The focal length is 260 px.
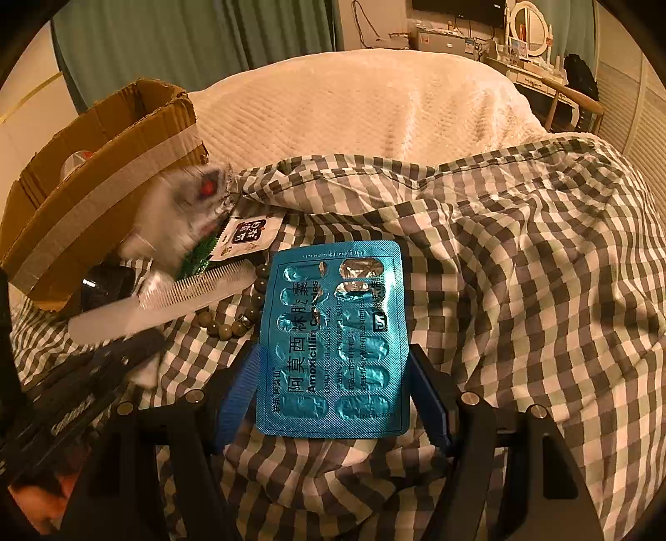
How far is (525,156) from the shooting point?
16.1 centimetres

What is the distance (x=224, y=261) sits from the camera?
202 mm

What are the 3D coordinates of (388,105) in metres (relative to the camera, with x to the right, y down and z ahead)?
(0.074, -0.230, 0.282)

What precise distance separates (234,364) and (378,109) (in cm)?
33.4

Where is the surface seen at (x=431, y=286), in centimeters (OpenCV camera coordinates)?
(5.8, 0.5, 14.4)

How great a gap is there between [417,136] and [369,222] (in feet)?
0.625

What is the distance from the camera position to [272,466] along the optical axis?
0.362ft

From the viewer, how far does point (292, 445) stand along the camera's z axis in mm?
117

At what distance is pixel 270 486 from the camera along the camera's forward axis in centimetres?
9.8

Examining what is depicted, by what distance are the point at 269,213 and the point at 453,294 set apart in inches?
6.36

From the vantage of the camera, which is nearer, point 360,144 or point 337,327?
point 337,327

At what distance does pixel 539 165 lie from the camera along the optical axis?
14.7 cm

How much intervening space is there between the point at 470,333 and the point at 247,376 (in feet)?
0.361

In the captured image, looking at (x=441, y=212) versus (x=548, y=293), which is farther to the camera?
(x=441, y=212)

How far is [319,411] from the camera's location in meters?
0.097

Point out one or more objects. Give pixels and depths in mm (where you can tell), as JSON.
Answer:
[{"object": "cardboard box", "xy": [104, 175]}, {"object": "checked cover", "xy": [520, 249], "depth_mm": 122}, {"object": "blue blister pack", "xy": [333, 341], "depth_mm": 109}, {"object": "bead bracelet", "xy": [233, 320]}, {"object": "sachet", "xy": [249, 232], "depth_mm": 208}]

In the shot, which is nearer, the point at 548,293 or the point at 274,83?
the point at 548,293

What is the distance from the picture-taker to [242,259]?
0.662 feet
